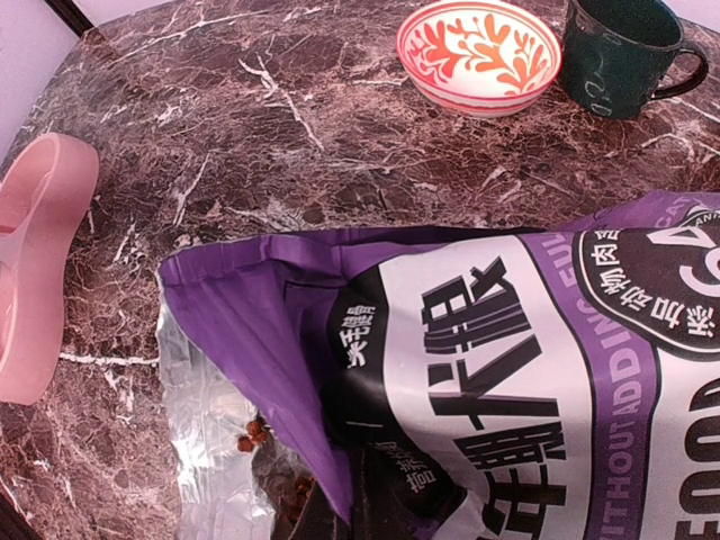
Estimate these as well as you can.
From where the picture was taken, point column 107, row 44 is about 0.460 meters away.
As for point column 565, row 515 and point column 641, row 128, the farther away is point column 641, row 128.
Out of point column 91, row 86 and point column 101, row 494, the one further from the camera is point column 91, row 86.
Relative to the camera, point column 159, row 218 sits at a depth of 0.304 meters.
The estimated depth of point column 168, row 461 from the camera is 0.235 meters.
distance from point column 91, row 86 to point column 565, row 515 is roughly 0.638 meters
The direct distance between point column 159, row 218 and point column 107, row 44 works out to 0.419 meters.
